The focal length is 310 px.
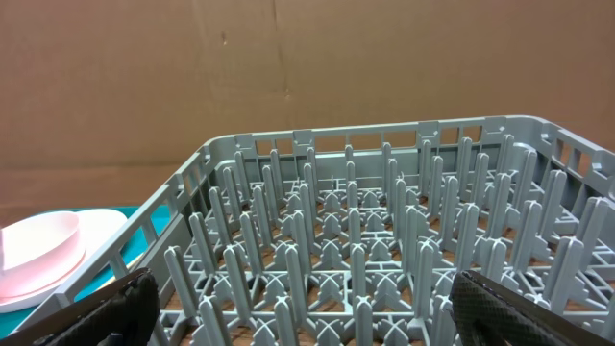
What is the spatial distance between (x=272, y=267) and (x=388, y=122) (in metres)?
0.360

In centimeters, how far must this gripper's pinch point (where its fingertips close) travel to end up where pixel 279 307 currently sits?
11.6

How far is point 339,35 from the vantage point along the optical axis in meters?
0.526

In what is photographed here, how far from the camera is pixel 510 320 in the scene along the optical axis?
69mm

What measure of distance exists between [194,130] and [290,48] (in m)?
0.256

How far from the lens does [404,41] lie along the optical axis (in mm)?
517

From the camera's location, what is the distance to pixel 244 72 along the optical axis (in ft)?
1.883

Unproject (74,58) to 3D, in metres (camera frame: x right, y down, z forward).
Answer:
(-0.455, -0.224, 0.609)

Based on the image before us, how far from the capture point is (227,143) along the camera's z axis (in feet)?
1.611

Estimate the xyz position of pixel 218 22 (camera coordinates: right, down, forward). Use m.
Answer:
(-0.151, -0.261, 0.543)

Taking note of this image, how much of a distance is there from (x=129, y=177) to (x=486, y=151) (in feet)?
2.258

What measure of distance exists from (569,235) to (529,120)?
0.162 metres

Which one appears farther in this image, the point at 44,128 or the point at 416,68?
the point at 44,128

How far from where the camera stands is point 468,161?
0.435 m

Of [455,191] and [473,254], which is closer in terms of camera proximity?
[473,254]

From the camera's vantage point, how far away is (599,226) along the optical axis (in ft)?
0.943

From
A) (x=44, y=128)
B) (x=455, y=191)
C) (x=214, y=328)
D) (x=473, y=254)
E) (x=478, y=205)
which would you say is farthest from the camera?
(x=44, y=128)

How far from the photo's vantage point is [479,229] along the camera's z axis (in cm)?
37.3

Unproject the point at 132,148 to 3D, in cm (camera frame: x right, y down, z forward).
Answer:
(-37.6, -5.0, 67.6)

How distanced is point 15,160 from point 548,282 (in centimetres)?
101.1

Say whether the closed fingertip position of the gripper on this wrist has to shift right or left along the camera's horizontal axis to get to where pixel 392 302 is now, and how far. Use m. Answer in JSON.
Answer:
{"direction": "right", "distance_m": 0.080}

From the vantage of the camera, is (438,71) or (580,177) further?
(438,71)

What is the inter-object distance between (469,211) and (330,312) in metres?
0.152

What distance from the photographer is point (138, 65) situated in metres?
0.596

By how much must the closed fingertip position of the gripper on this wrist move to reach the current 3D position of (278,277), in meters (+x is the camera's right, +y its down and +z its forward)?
(-0.026, 0.068, 0.209)

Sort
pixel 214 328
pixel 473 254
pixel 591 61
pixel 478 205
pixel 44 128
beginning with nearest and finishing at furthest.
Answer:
pixel 214 328 < pixel 473 254 < pixel 478 205 < pixel 591 61 < pixel 44 128

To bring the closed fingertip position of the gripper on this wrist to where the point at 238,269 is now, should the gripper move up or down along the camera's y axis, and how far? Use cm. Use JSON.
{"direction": "down", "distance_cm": 4.6}
